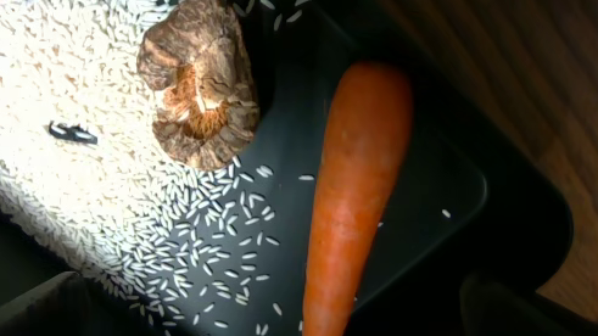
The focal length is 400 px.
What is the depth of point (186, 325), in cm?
20.1
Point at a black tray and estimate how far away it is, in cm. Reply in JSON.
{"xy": [469, 177], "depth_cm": 17.2}
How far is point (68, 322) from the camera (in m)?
0.09
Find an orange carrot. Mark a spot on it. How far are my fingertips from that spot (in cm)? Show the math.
Where the fingertips would meet: at (271, 292), depth ≈ 9.5 cm
Orange carrot: at (372, 110), depth ≈ 13.4 cm
Forward = object depth - fingertip depth = 13.4 - 9.5 = 3.9 cm
Right of the fingertips ≈ 3.4 cm
Down from the fingertips ≈ -4.8 cm
Total distance = sqrt(forward^2 + right^2 + down^2) = sqrt(3.9^2 + 3.4^2 + (-4.8)^2) = 7.1 cm
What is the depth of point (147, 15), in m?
0.16
